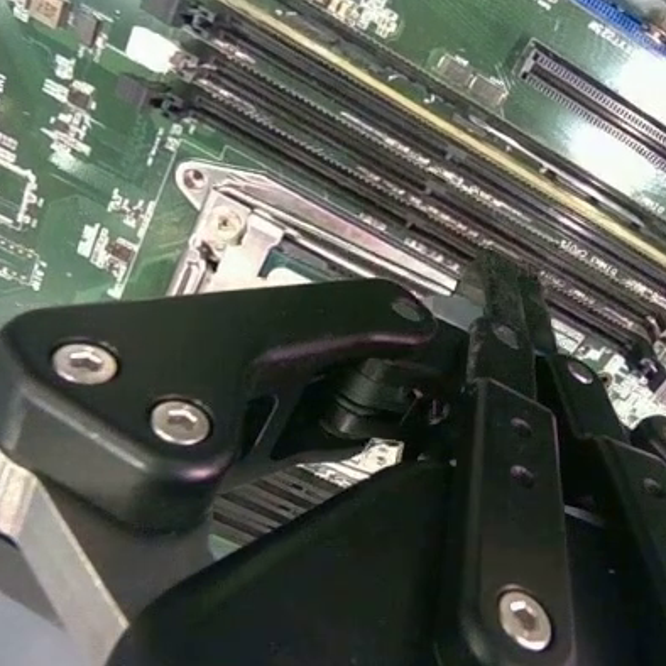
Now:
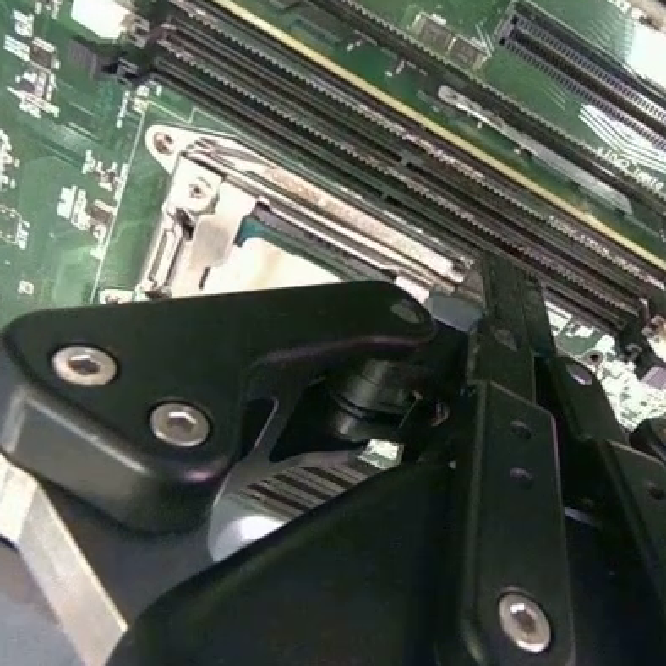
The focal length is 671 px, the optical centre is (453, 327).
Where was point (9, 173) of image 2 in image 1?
[31, 212]
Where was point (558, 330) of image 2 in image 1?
[569, 354]
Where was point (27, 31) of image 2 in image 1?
[68, 74]
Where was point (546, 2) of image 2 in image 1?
[558, 46]
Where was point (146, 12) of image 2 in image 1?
[194, 51]
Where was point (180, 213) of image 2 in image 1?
[204, 248]
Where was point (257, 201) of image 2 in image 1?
[284, 233]
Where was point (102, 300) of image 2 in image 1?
hidden
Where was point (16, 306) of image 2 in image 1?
hidden
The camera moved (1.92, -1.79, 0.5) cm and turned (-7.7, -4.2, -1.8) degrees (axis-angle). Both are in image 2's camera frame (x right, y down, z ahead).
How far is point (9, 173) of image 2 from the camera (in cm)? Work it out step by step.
Same point in image 1: (31, 212)
Lens distortion: too large to triangulate
Estimated depth ~ 17.8 cm
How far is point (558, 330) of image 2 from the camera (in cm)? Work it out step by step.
Same point in image 1: (569, 354)
Lens distortion: small
Without the rotation = (569, 354) rotated by (7.7, 4.2, 1.8) degrees = (621, 268)
Disparity in x = 621 - 558 = 63 px
Pixels from centre = 621 - 453 = 168 px
Depth = (focal length * move right - pixels from centre * move ahead) / disparity = (671 * 1.92 - 168 * 0.5) / 63 = (1288.32 - 84) / 63 = 1204.32 / 63 = 19.1 cm
